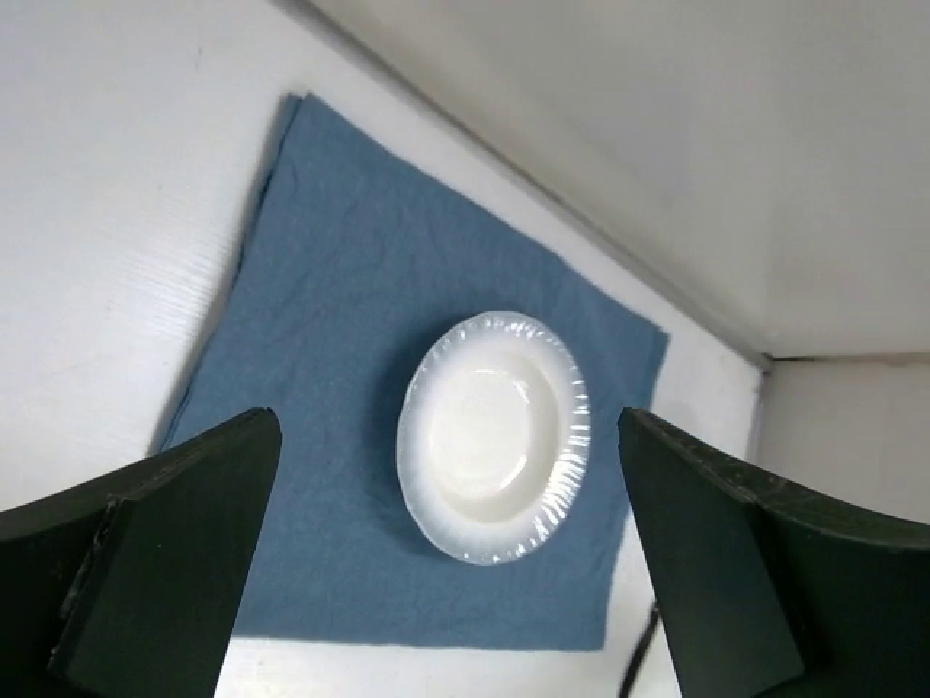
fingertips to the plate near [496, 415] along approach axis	195 mm
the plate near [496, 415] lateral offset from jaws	Right by 30 mm
